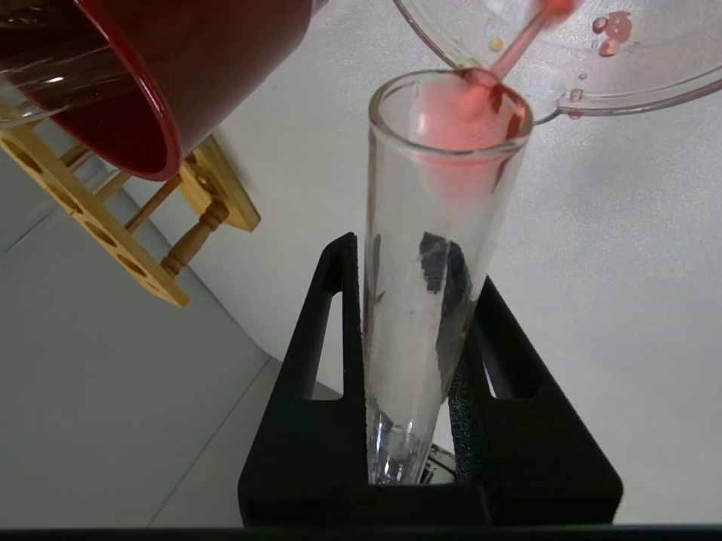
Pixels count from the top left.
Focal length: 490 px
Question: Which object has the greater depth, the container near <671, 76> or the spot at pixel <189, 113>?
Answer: the spot at pixel <189, 113>

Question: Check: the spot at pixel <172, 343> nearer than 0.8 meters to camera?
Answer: yep

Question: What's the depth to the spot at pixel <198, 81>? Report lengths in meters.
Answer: 0.118 meters

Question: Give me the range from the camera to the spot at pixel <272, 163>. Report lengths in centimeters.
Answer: 28.9 centimeters

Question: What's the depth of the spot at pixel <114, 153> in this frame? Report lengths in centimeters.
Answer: 15.5 centimeters

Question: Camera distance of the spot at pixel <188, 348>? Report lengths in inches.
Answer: 25.7 inches

